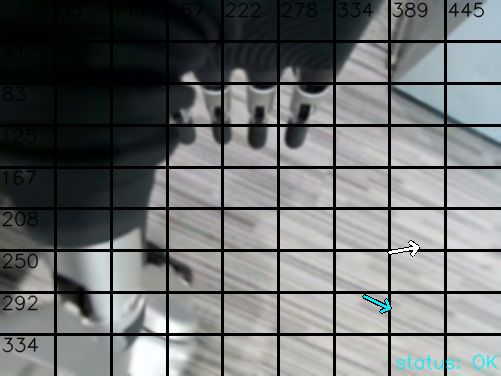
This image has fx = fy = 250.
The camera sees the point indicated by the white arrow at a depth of 65.1 centimeters.
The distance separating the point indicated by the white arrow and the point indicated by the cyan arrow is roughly 18.2 centimeters.
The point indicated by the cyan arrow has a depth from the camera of 60.0 centimeters.
